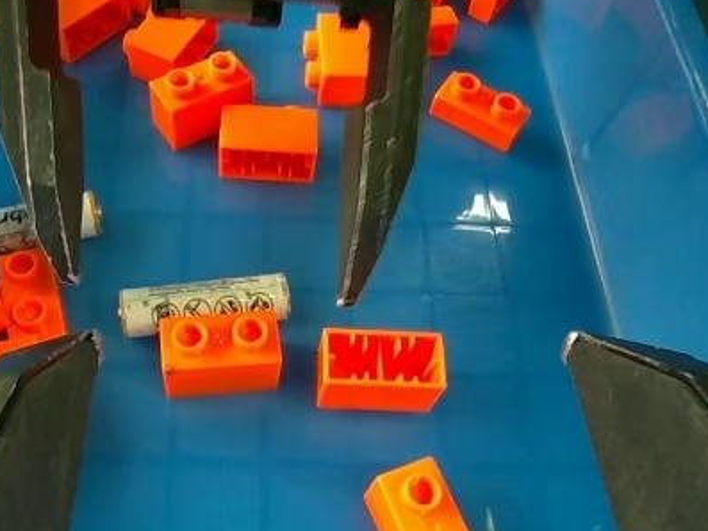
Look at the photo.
How much farther away does the spot at pixel <464, 465> sit than the spot at pixel <621, 458>?
A. 168 millimeters B. 98 millimeters
Answer: B
How much farther away does the spot at pixel <496, 300> sit than the spot at pixel <696, 187>?
A. 48 millimeters B. 19 millimeters C. 30 millimeters
Answer: C
Roughly how far is the spot at pixel <696, 187> from the spot at pixel <496, 300> in the actual scene?
A. 153 millimeters B. 243 millimeters C. 96 millimeters D. 61 millimeters
Answer: D
Find the depth of the spot at pixel <428, 430>.
A. 193 millimeters B. 901 millimeters C. 539 millimeters D. 322 millimeters
Answer: A
